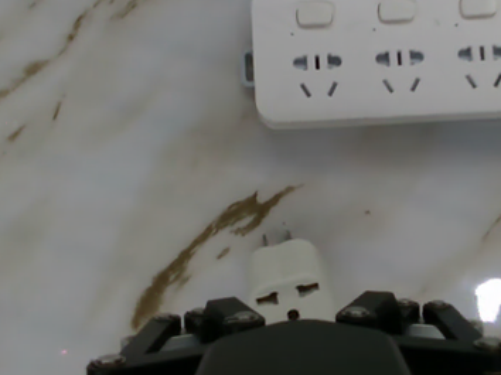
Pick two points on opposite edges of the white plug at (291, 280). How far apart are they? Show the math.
Actual size ≈ 3.5 cm
Endpoints: (251, 282), (326, 279)
Size in pixels = √((326 − 251)² + (282 − 279)²) = 75 px
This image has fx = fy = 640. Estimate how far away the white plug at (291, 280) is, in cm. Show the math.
Distance = focal length × actual size / size in pixels = 640 × 3.5 / 75 = 29.9 cm
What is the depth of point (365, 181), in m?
0.34
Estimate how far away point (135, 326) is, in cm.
33.3
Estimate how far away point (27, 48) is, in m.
0.35
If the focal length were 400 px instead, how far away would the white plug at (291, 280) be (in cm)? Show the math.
Distance = focal length × actual size / size in pixels = 400 × 3.5 / 75 = 18.7 cm
